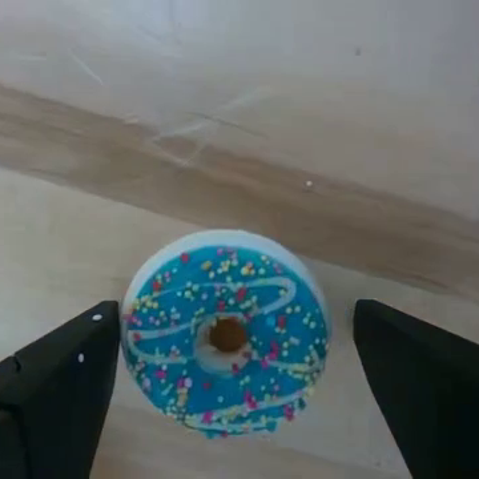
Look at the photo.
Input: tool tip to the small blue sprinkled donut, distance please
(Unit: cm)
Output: That's about 1.4 cm.
